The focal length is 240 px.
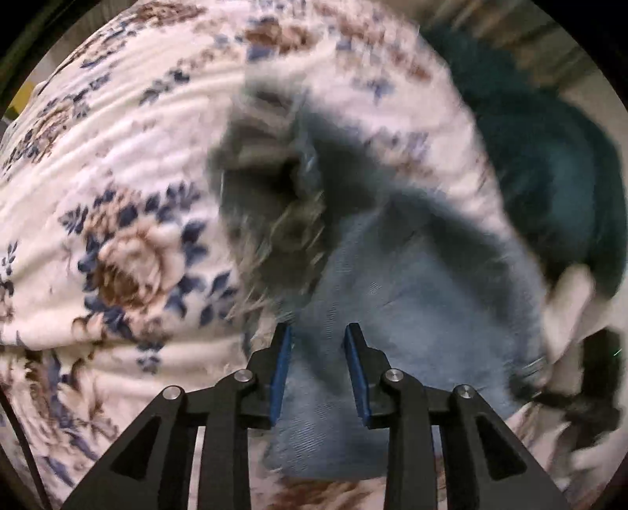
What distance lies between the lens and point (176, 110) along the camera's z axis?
21.1cm

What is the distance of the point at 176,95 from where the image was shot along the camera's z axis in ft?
0.700

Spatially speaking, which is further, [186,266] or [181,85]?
[181,85]

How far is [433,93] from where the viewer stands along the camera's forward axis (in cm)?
38.0

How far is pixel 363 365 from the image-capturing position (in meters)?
0.087

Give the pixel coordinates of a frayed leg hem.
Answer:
[271, 204]

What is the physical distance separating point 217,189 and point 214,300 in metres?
0.106

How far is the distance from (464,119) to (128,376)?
2.342ft

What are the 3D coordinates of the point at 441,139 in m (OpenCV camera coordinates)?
(0.222, -0.228, 0.348)

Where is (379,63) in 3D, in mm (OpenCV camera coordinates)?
(125, -411, 346)

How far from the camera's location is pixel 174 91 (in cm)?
21.3

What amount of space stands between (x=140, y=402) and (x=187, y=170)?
23.5 centimetres

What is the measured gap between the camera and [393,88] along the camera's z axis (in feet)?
1.108

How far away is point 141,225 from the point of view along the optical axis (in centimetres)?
18.3

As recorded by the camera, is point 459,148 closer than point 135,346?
No

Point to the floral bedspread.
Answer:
(118, 177)

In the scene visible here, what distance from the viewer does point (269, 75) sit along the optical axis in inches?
10.33

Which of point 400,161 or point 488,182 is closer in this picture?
point 400,161

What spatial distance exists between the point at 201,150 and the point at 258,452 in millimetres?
312
